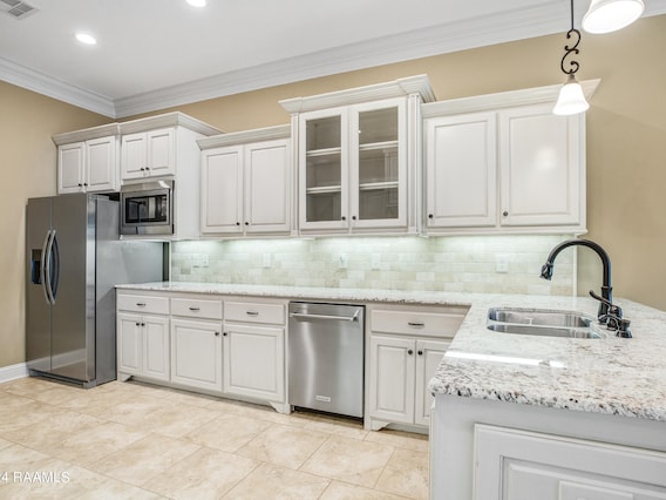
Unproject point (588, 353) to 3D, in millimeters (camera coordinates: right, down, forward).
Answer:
(763, 310, 1079)

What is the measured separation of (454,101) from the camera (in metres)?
2.63

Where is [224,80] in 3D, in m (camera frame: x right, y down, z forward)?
(-1.11, -1.74, 3.80)

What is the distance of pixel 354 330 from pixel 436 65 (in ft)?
7.40

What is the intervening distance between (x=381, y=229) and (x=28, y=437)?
277 cm

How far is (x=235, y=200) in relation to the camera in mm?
3420

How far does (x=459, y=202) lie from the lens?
8.64ft

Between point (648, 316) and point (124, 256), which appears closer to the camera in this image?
point (648, 316)

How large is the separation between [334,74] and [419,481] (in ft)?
10.5

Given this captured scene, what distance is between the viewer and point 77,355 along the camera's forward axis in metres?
3.37

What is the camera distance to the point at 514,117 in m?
2.50

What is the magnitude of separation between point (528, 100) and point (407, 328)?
5.72ft

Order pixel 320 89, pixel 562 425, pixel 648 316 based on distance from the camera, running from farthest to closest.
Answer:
pixel 320 89, pixel 648 316, pixel 562 425

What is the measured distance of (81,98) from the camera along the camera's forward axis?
4.16 m

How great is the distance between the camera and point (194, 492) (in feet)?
6.20

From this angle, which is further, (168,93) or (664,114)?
(168,93)

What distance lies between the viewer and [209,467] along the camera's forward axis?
2.11 meters

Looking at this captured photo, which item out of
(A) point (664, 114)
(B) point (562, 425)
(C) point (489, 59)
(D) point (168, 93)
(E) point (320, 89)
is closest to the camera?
(B) point (562, 425)

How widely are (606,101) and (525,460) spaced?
276 cm

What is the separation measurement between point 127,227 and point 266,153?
5.15 ft

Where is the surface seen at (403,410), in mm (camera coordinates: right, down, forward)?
(476, 1071, 2445)

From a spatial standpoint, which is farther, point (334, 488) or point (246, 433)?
point (246, 433)

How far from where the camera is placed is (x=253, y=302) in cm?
291
